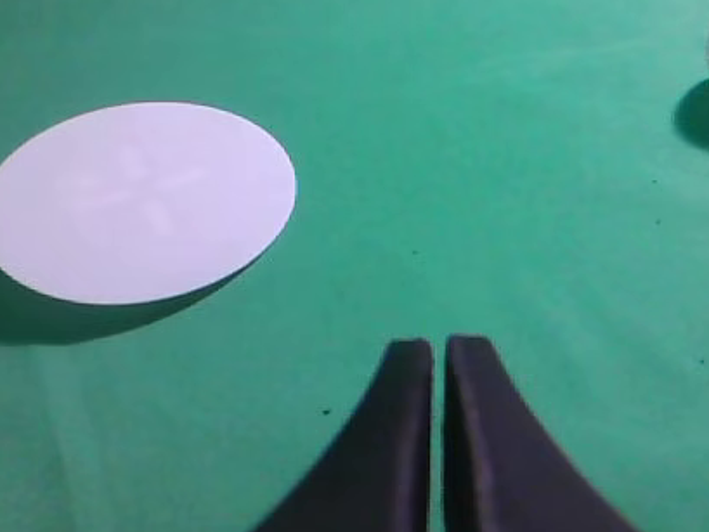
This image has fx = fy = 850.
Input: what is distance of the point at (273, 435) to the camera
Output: The point at (273, 435) sits about 27.0cm away.
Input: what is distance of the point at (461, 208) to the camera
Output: The point at (461, 208) sits about 32.8cm away.
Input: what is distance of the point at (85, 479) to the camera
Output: The point at (85, 479) sits about 26.9cm away.
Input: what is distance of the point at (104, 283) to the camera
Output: The point at (104, 283) sits about 31.4cm away.
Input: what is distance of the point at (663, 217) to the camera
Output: The point at (663, 217) sits about 31.1cm away.
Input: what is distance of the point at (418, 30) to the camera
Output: The point at (418, 30) sits about 42.6cm away.
